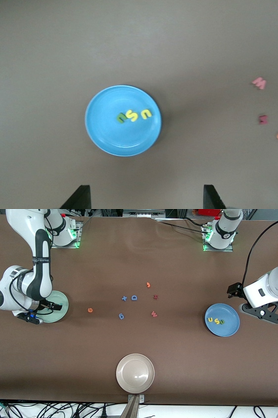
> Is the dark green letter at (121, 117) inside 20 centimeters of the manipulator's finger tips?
no
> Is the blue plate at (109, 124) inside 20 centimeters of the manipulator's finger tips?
no
